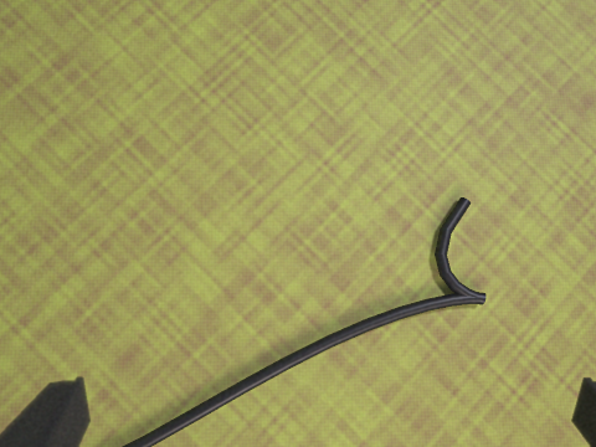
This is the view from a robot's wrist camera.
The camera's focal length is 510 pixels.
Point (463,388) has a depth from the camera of 18.7 cm.
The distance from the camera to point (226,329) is 18.0 cm.
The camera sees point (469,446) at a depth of 18.4 cm.
